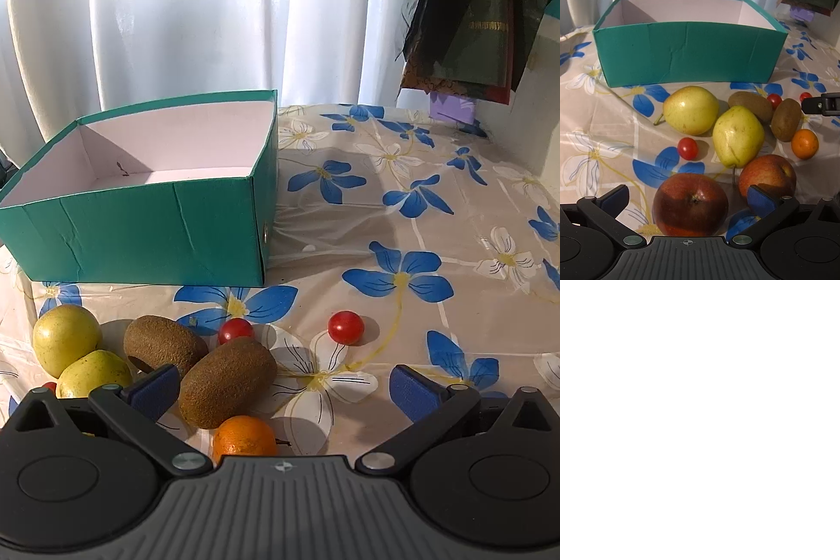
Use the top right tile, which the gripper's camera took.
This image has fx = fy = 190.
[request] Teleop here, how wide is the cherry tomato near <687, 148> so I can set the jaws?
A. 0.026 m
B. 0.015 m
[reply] A.
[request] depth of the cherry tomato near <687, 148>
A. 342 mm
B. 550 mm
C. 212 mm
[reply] C.
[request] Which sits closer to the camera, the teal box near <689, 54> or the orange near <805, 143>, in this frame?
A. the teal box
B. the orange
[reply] B.
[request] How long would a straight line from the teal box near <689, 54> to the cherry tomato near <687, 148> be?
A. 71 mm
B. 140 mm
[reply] B.
